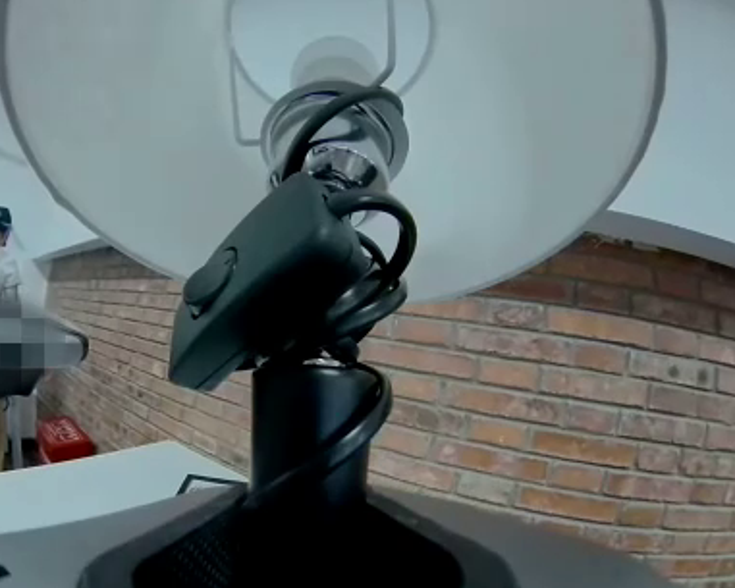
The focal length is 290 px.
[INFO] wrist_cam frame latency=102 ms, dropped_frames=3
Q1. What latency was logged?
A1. The logged latency was 102 ms.

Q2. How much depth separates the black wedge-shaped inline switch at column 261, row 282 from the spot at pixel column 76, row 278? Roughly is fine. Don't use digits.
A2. one hundred five centimetres

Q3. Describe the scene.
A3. A close view looks up into a large white shade, with a dark cord looped around the fitting and a dark wedge-shaped switch hanging from it. A black cylinder stands below, and a brick wall runs behind. At the left are a white surface, a red object and part of a person.

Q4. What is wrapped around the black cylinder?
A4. A black cord

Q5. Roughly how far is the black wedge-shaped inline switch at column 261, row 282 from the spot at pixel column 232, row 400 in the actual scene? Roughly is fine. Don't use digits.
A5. seventy-five centimetres

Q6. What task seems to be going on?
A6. The robot seems to be working with a lamp, perhaps handling its corded switch.

